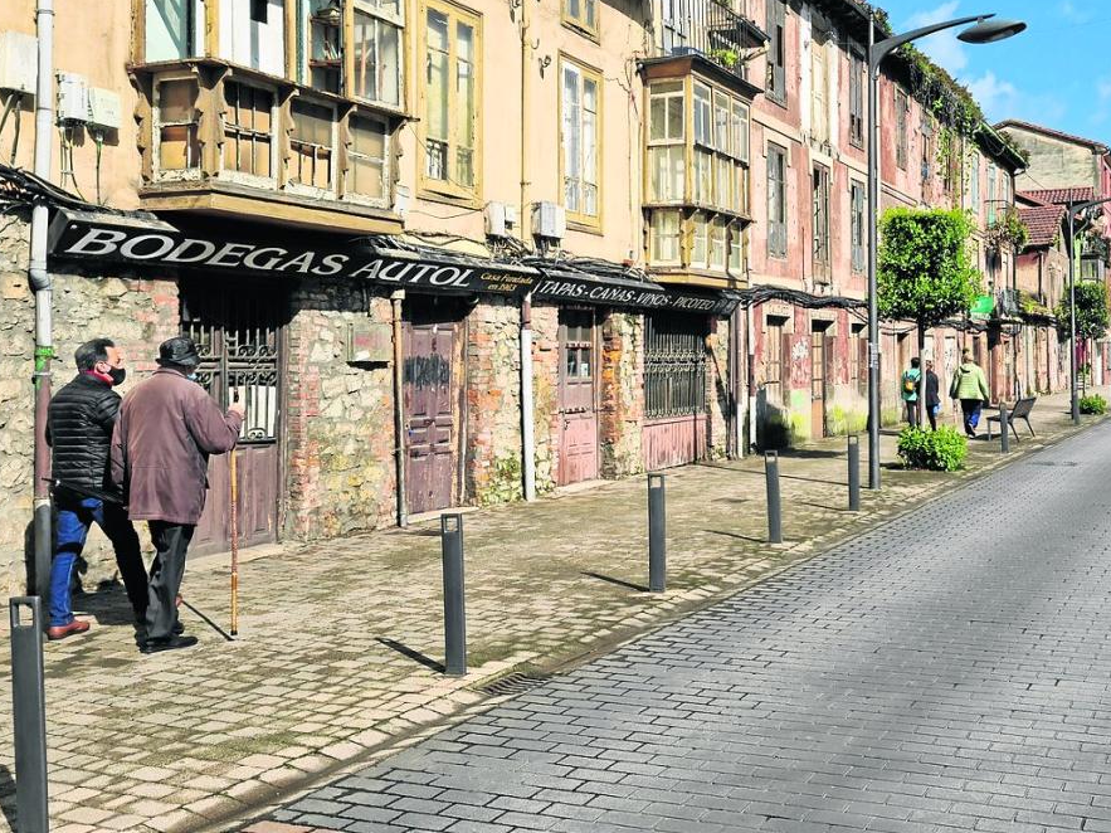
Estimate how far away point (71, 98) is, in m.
8.45
